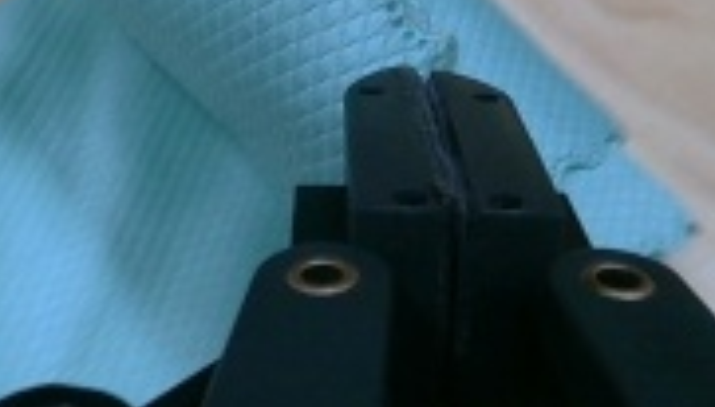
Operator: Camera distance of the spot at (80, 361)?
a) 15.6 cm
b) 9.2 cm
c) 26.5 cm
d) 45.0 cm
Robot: a
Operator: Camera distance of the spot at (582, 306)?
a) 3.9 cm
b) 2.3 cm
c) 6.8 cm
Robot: c
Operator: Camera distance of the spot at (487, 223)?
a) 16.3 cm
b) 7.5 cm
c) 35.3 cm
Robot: b
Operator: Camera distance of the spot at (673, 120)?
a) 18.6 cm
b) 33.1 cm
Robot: a
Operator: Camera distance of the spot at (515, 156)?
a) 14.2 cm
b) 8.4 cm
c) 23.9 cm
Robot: b
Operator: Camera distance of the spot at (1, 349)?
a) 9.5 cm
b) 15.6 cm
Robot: b
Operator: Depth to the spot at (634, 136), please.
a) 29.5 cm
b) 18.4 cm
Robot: b
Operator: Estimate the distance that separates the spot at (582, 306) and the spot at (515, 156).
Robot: 2.1 cm
